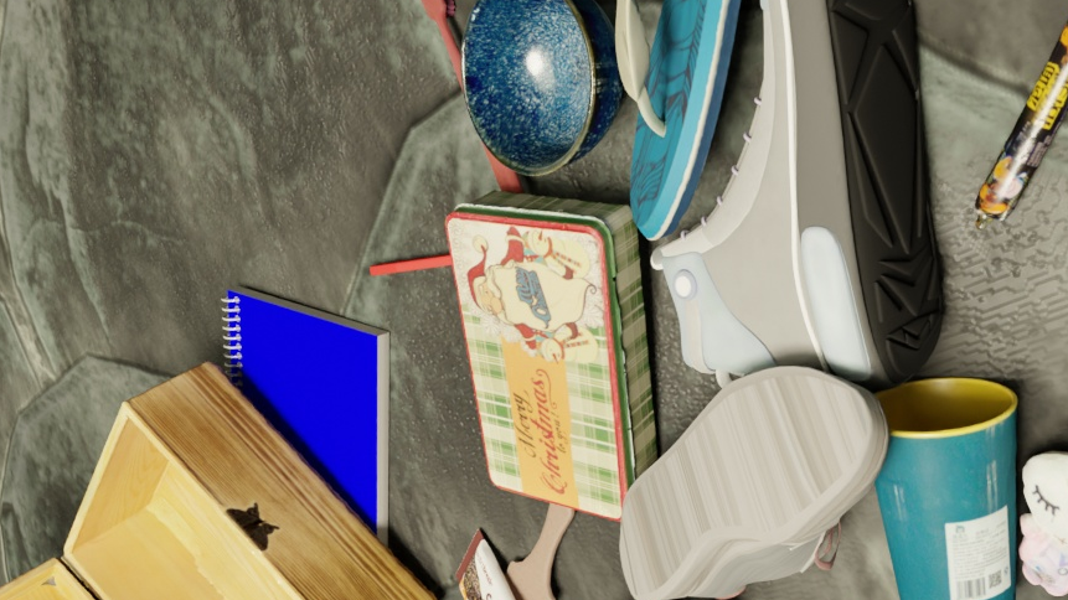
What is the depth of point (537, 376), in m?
0.690
